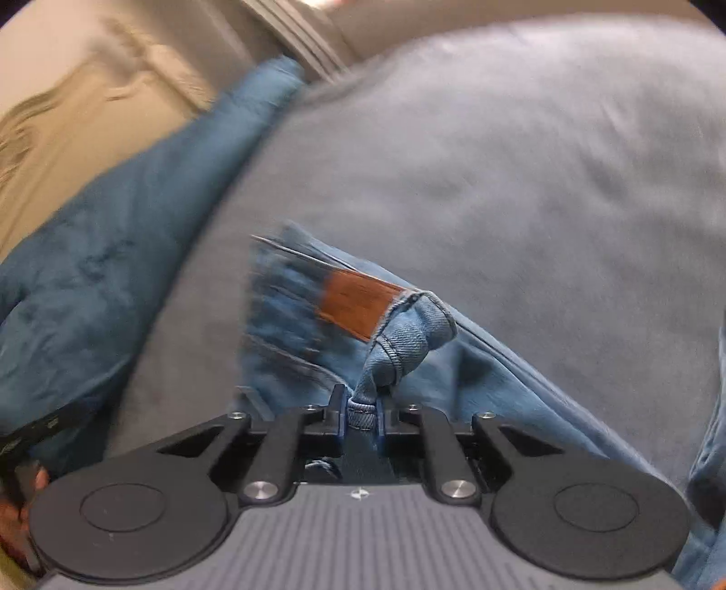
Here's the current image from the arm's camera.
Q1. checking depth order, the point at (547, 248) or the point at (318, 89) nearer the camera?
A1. The point at (547, 248)

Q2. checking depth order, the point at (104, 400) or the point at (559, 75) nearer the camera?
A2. The point at (559, 75)

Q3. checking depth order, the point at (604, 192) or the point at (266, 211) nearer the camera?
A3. The point at (604, 192)

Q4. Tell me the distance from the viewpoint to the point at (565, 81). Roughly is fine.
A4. 26 cm

